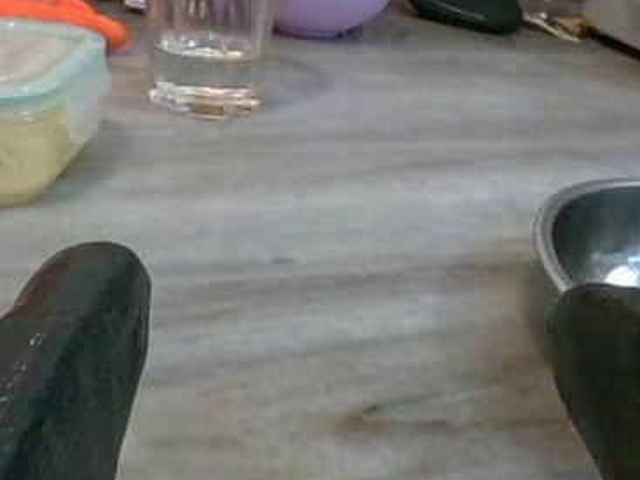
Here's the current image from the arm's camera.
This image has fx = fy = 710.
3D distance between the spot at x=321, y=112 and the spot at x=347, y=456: 24.5 centimetres.
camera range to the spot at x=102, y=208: 25.7 centimetres.
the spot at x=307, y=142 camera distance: 33.9 centimetres.
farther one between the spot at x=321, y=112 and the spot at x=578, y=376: The spot at x=321, y=112.
